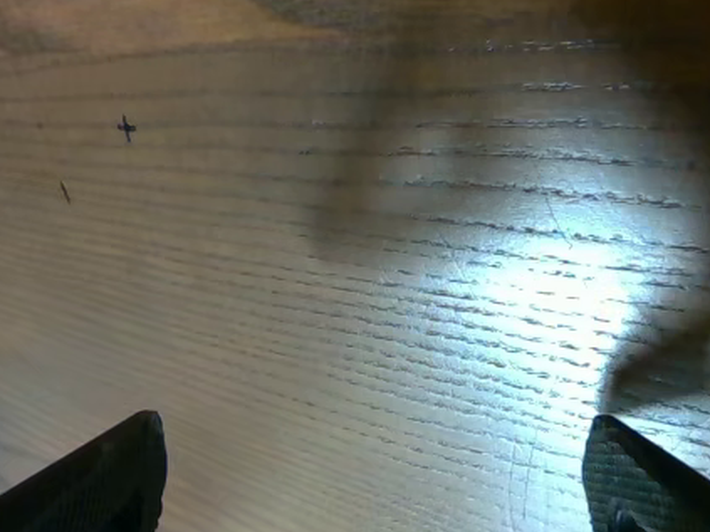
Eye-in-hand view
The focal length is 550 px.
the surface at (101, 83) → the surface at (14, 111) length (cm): 3.9
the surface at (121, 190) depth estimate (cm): 13.8
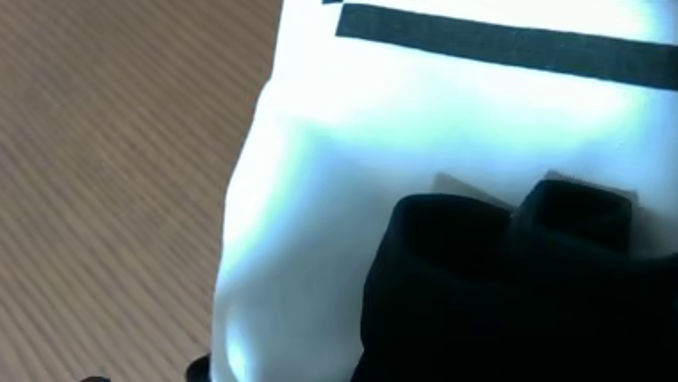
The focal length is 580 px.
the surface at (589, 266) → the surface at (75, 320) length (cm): 18.6
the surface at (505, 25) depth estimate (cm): 9.4
